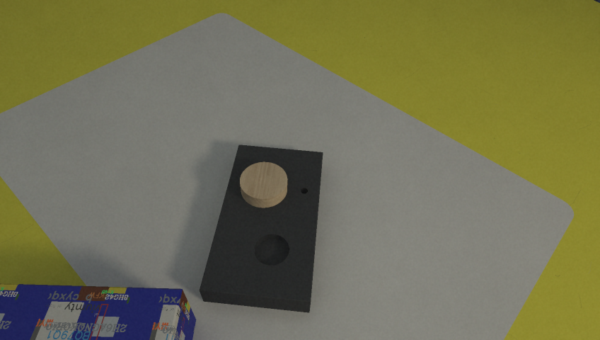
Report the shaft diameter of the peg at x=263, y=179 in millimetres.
30mm
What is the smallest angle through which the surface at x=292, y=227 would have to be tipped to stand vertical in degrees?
90°
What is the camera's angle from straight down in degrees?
40°
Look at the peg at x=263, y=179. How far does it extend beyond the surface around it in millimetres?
9mm
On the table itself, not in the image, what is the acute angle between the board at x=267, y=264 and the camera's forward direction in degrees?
4°
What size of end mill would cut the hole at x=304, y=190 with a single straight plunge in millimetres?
5mm
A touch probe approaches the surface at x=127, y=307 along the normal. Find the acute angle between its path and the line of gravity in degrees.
0°
